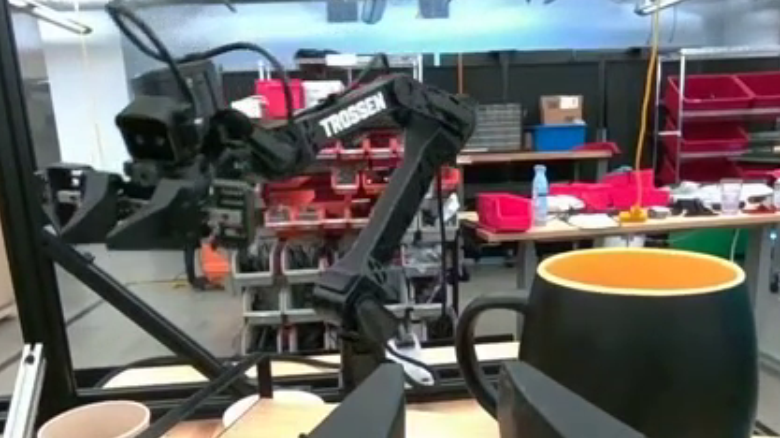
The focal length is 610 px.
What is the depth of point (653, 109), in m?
4.598
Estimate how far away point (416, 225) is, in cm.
225.4
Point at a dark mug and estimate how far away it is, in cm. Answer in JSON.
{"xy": [636, 311], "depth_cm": 23.0}
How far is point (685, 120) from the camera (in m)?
4.355
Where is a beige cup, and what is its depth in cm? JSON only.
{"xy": [100, 420], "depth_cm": 50.2}
